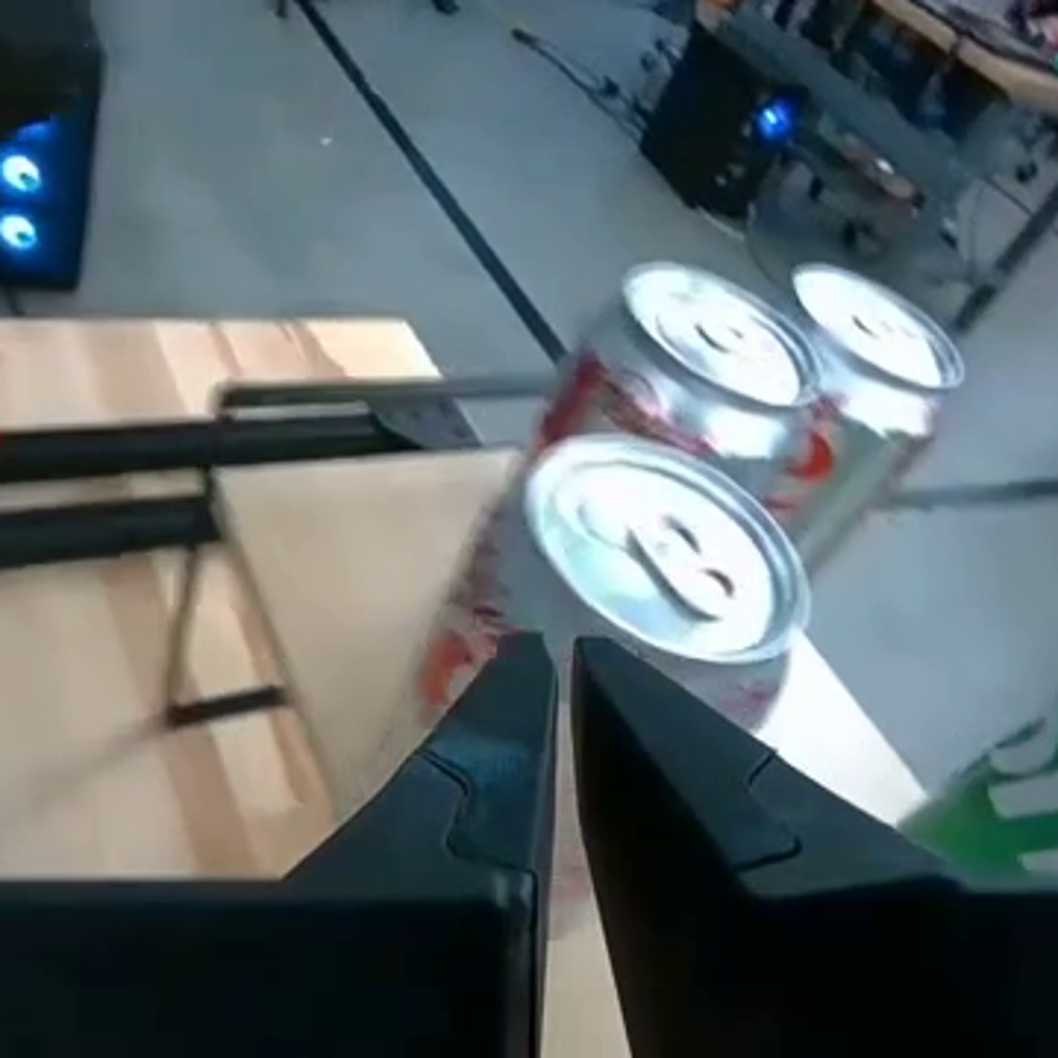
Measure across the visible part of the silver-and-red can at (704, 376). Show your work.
Real span: about 6.1 cm
Endpoints: (574, 351), (816, 399)
Span in pixels = sqrt((816 - 574)^2 + (399 - 351)^2) = 247 px
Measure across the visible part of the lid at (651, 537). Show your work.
Real span: about 5.4 cm
Endpoints: (544, 457), (786, 639)
Span in pixels = sqrt((786 - 544)^2 + (639 - 457)^2) = 303 px
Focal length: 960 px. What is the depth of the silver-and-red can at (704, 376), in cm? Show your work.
Depth = focal length * real span / span in pixels = 960 * 6.1 / 247 = 23.7 cm
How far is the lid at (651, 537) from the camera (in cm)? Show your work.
Depth = focal length * real span / span in pixels = 960 * 5.4 / 303 = 17.1 cm
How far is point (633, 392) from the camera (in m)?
0.228
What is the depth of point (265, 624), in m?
0.287
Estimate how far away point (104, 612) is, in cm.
43.6
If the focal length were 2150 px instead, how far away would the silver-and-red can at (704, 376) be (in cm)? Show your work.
Depth = focal length * real span / span in pixels = 2150 * 6.1 / 247 = 53.1 cm
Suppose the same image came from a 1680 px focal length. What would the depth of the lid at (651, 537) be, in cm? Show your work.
Depth = focal length * real span / span in pixels = 1680 * 5.4 / 303 = 29.9 cm
